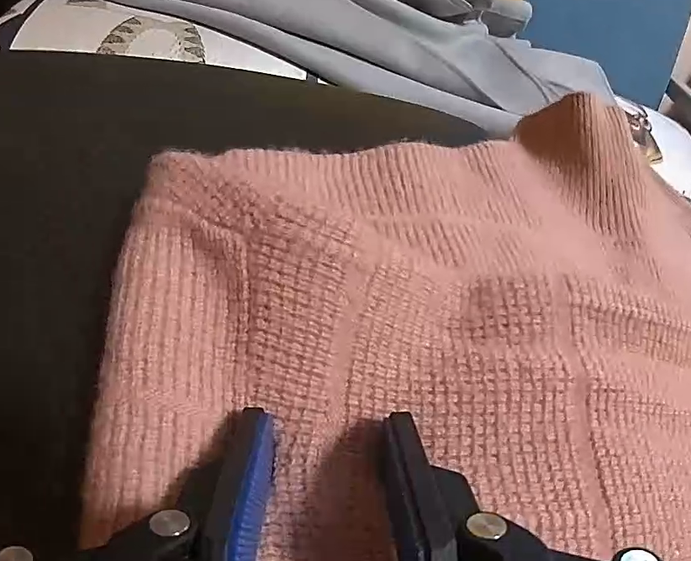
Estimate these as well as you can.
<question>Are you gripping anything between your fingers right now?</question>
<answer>Nothing appears to be gripped.</answer>
<question>What distance separates the pink knit sweater seen at <503, 309> from point <282, 508>, in inches? Answer in JSON.</question>
<answer>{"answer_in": 3.3}</answer>
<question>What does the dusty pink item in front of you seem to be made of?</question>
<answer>It seems to be made of knitted yarn.</answer>
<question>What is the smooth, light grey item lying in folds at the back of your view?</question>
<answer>It looks like a piece of fabric, possibly a garment.</answer>
<question>Tell me the distance from the camera to the pink knit sweater seen at <503, 309>. (Unit: inches) Answer in JSON.</question>
<answer>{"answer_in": 5.8}</answer>
